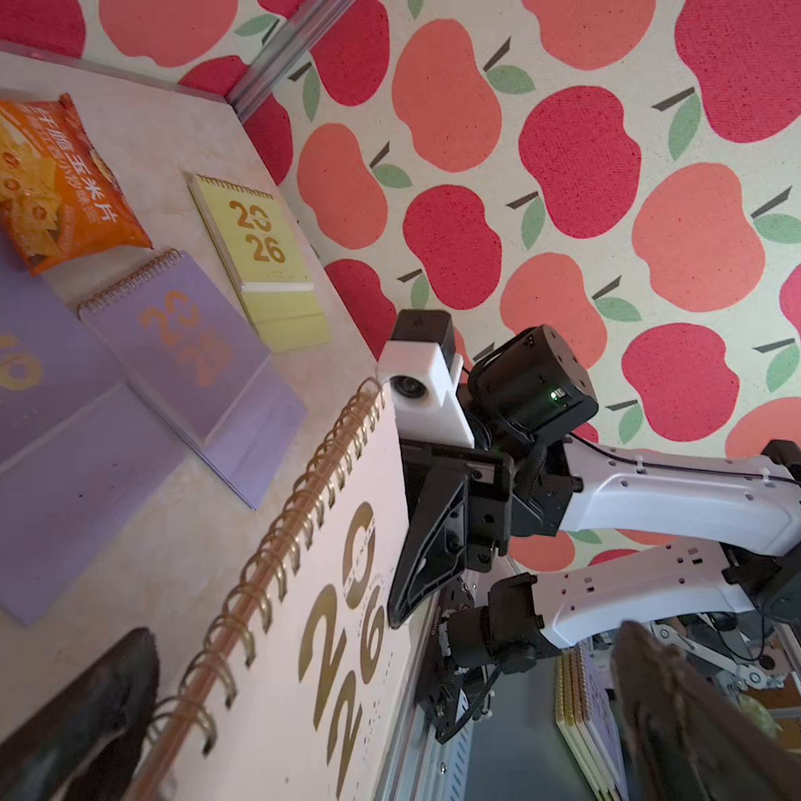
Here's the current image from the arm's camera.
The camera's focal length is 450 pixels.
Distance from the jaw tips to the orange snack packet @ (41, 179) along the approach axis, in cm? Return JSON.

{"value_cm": 29.6}

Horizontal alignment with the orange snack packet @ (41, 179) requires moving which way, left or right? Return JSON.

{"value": "left"}

